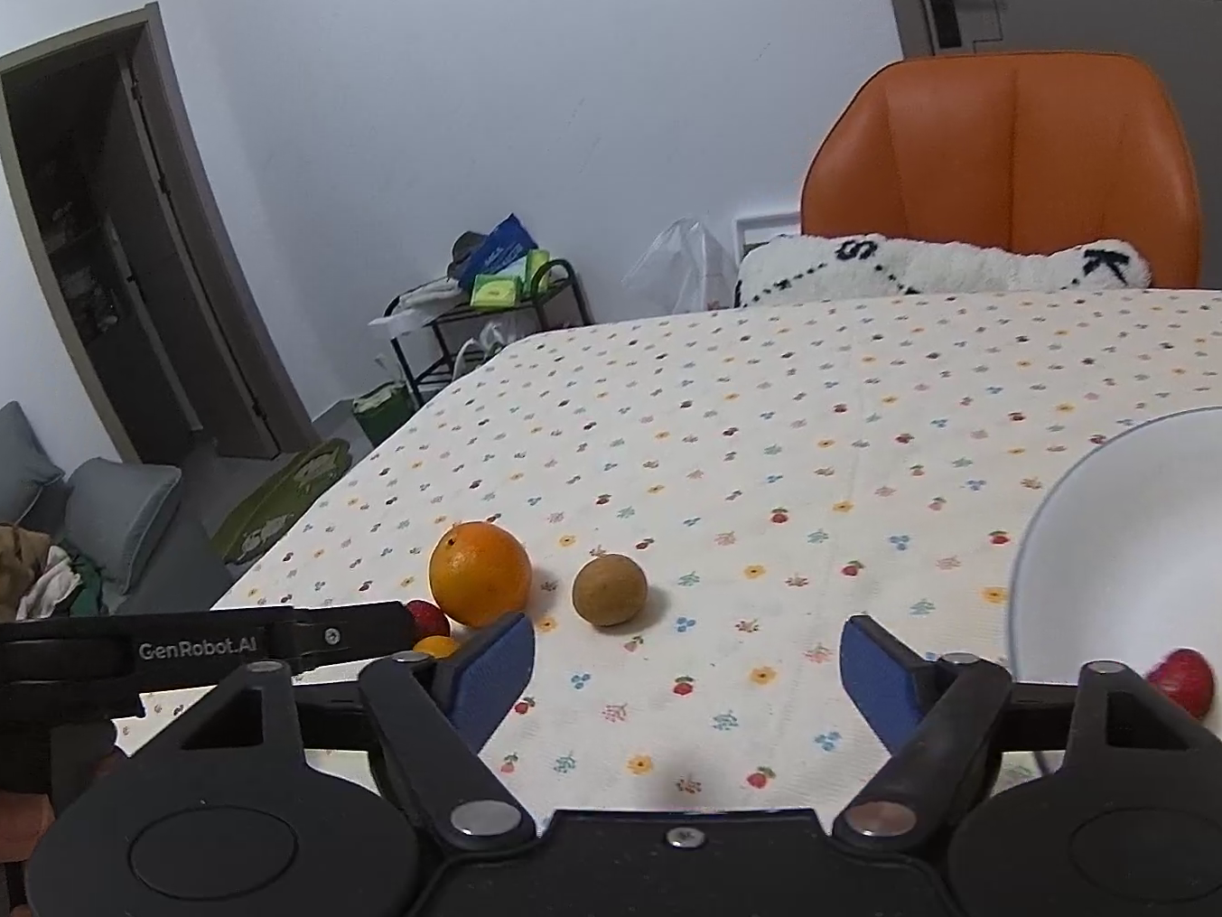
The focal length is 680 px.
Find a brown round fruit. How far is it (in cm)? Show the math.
Location: (608, 594)
Edge pixels: (573, 590), (647, 590)
Size in the image = 647 - 573 = 74 px
Physical size: about 2.7 cm
Distance from the camera = focal length * physical size / size in the image = 680 * 2.7 / 74 = 24.8 cm
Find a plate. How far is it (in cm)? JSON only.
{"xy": [1150, 549], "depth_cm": 17.9}
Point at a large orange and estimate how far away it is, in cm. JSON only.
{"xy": [477, 566], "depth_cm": 24.2}
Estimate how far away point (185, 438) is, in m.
2.917
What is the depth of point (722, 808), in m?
0.168
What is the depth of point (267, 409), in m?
2.441
